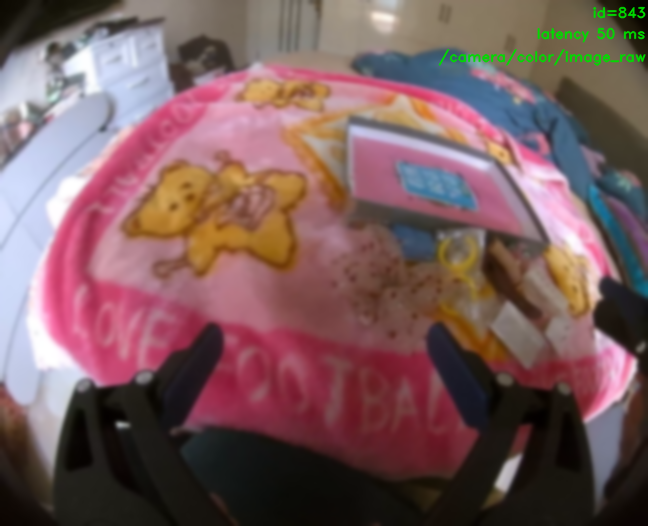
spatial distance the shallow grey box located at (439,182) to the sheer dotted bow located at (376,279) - 23.2 centimetres
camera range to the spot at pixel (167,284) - 19.0 centimetres
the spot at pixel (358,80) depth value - 57.3 centimetres
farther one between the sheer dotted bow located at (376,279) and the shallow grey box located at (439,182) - the shallow grey box
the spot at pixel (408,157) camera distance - 37.2 centimetres
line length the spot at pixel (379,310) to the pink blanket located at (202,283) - 15.2 centimetres
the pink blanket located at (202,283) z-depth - 20.3 centimetres
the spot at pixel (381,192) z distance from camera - 30.0 centimetres
